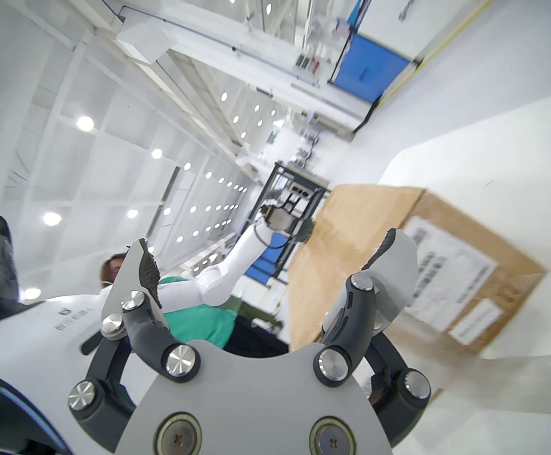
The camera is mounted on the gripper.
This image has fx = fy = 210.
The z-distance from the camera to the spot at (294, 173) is 1.612 m.
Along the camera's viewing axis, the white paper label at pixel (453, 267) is 0.179 m out.
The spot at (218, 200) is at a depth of 6.790 m.
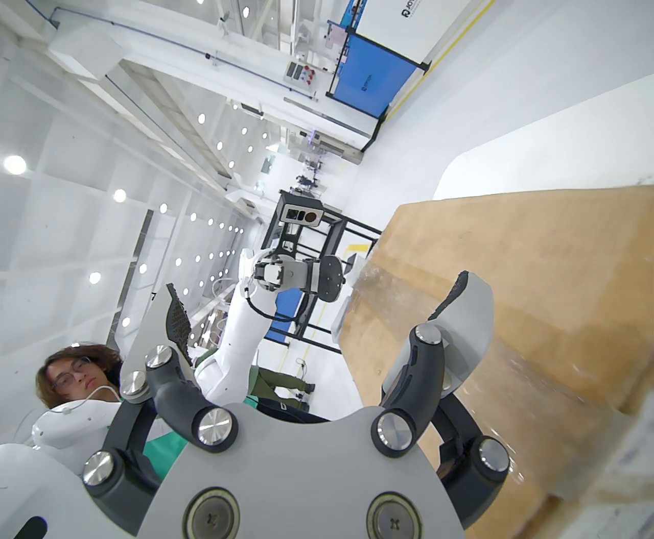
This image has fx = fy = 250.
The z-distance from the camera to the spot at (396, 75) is 3.433 m.
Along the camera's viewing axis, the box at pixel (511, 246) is 0.157 m out.
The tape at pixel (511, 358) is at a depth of 0.132 m.
